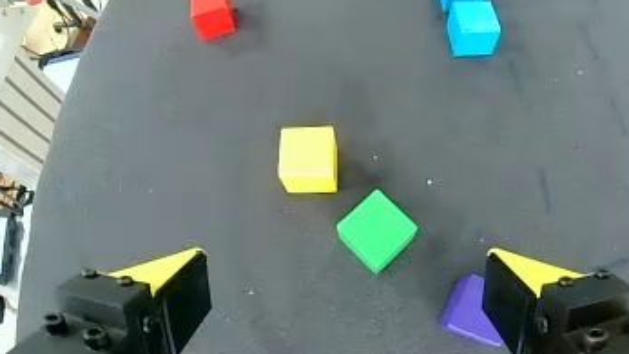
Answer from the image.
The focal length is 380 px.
### With the gripper opened to 20 mm, will the green cube at (x=377, y=229) fit between the fingers?
(1) No (2) Yes
(1)

### Compare the green cube at (x=377, y=229) with the blue cube at (x=475, y=26): which one is closer to the camera?
(1) the blue cube (2) the green cube
(2)

### What's the camera's distance to the yellow cube at (x=305, y=147)?
(1) 331 mm (2) 133 mm (3) 521 mm (4) 210 mm
(4)

